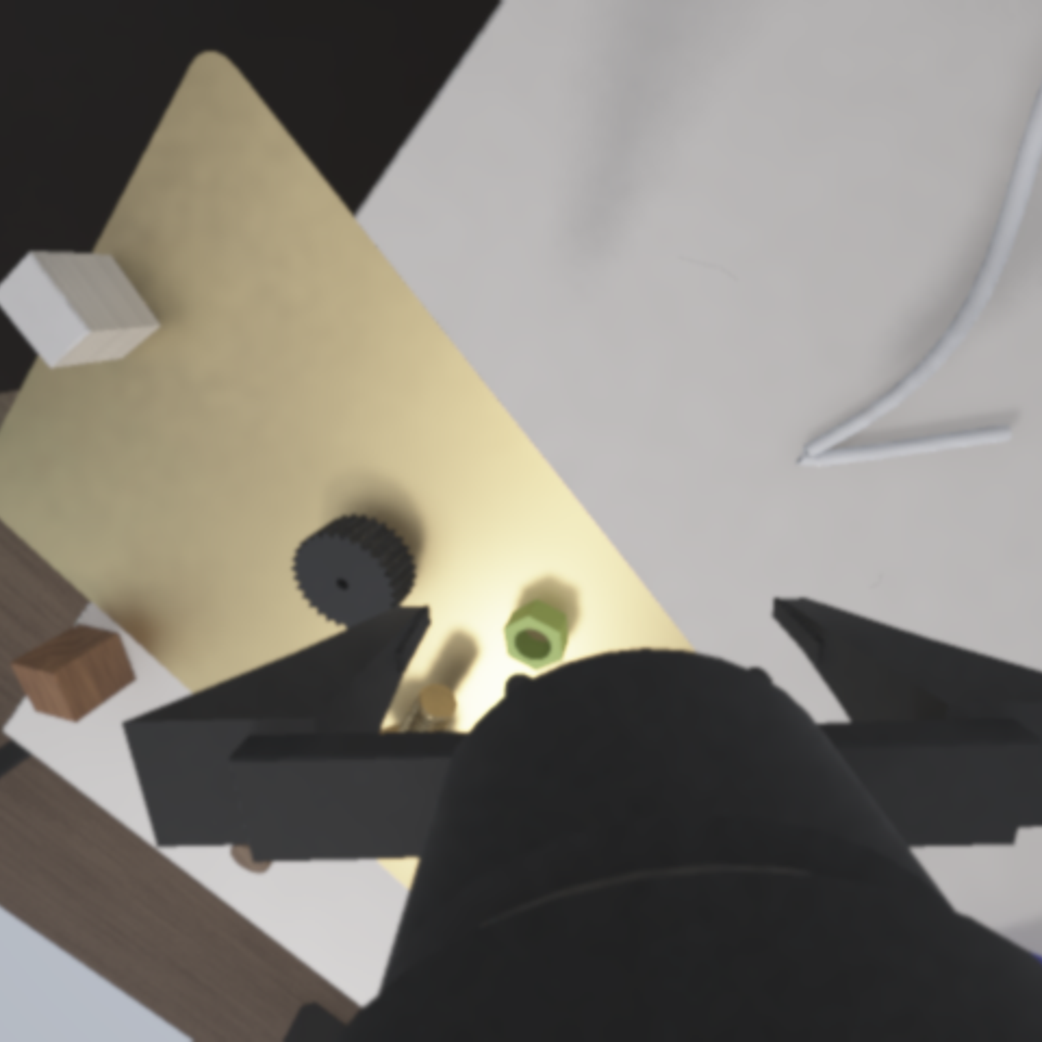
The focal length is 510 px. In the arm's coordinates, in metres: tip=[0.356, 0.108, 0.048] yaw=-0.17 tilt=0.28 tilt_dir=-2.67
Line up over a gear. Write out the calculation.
Gear: at (354, 569)
Spot straight below the gripper: (627, 517)
Error right in the picture ~ -0.113 m
Error up in the picture ~ -0.023 m
Picture right, in the arm's axes = (cos(yaw), sin(yaw)) = (cos(-0.17), sin(-0.17)) = (0.986, -0.169)
Picture up, in the arm's axes = (-sin(yaw), cos(yaw)) = (0.169, 0.986)
Move = error right * picture right + error up * picture up = -0.113 * (0.986, -0.169) + (-0.023) * (0.169, 0.986) = (-0.115, -0.004) m
Goal = tip + move = (0.356, 0.108) + (-0.115, -0.004) = (0.241, 0.104) m
Length of the move = sqrt((-0.115)**2 + (-0.004)**2) = 0.115 m
Lined up to begin with (within 0.02 m)? 0.115 >= 0.02, so no
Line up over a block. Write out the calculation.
Block: at (74, 671)
Spot straight below the gripper: (627, 517)
Error right in the picture ~ -0.298 m
Error up in the picture ~ -0.106 m
Picture right, in the arm's axes = (cos(yaw), sin(yaw)) = (cos(-0.17), sin(-0.17)) = (0.986, -0.169)
Picture up, in the arm's axes = (-sin(yaw), cos(yaw)) = (0.169, 0.986)
Move = error right * picture right + error up * picture up = -0.298 * (0.986, -0.169) + (-0.106) * (0.169, 0.986) = (-0.312, -0.054) m
Goal = tip + move = (0.356, 0.108) + (-0.312, -0.054) = (0.044, 0.054) m
Length of the move = sqrt((-0.312)**2 + (-0.054)**2) = 0.317 m
Lined up to begin with (within 0.02 m)? 0.317 >= 0.02, so no
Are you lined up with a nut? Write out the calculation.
Nut: at (530, 645)
Spot straight below the gripper: (627, 517)
Error right in the picture ~ -0.042 m
Error up in the picture ~ -0.065 m
Picture right, in the arm's axes = (cos(yaw), sin(yaw)) = (cos(-0.17), sin(-0.17)) = (0.986, -0.169)
Picture up, in the arm's axes = (-sin(yaw), cos(yaw)) = (0.169, 0.986)
Move = error right * picture right + error up * picture up = -0.042 * (0.986, -0.169) + (-0.065) * (0.169, 0.986) = (-0.052, -0.057) m
Goal = tip + move = (0.356, 0.108) + (-0.052, -0.057) = (0.304, 0.051) m
Length of the move = sqrt((-0.052)**2 + (-0.057)**2) = 0.077 m
Lined up (within 0.02 m)? 0.077 >= 0.02, so no
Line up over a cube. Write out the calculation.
Cube: at (74, 307)
Spot straight below the gripper: (627, 517)
Error right in the picture ~ -0.198 m
Error up in the picture ~ 0.080 m
Picture right, in the arm's axes = (cos(yaw), sin(yaw)) = (cos(-0.17), sin(-0.17)) = (0.986, -0.169)
Picture up, in the arm's axes = (-sin(yaw), cos(yaw)) = (0.169, 0.986)
Move = error right * picture right + error up * picture up = -0.198 * (0.986, -0.169) + 0.080 * (0.169, 0.986) = (-0.182, 0.112) m
Goal = tip + move = (0.356, 0.108) + (-0.182, 0.112) = (0.174, 0.220) m
Length of the move = sqrt((-0.182)**2 + 0.112**2) = 0.214 m
Lined up to begin with (within 0.02 m)? 0.214 >= 0.02, so no
